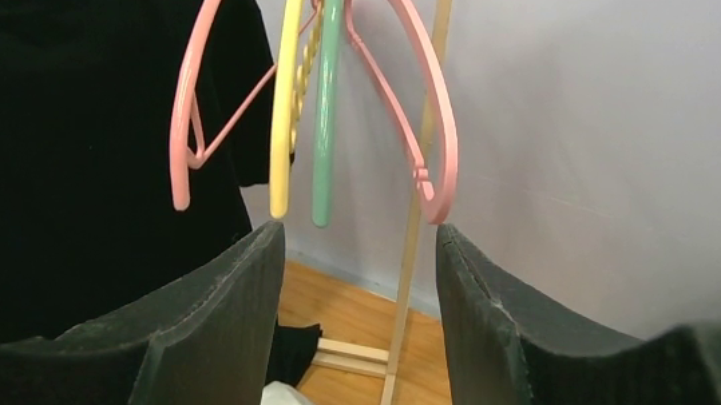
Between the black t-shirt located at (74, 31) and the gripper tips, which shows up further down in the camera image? The gripper tips.
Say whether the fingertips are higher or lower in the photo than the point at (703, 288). Higher.
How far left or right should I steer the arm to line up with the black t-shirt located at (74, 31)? Left: 25.1 cm.
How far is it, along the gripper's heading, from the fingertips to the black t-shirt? Approximately 28.6 cm.
